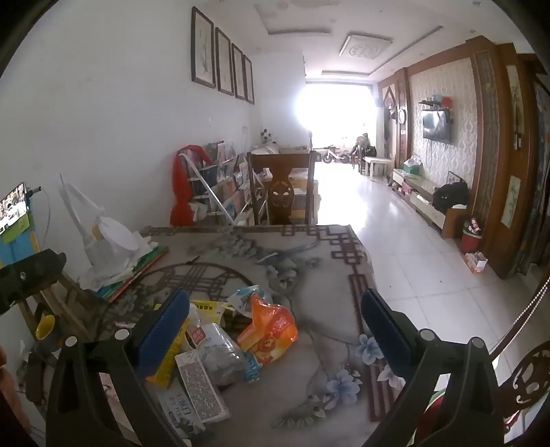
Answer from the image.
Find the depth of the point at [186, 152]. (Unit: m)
1.12m

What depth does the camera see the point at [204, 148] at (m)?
1.40m

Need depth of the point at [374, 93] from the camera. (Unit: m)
4.07m

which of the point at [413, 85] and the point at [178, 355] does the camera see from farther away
the point at [413, 85]

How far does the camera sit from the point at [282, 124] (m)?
3.32m

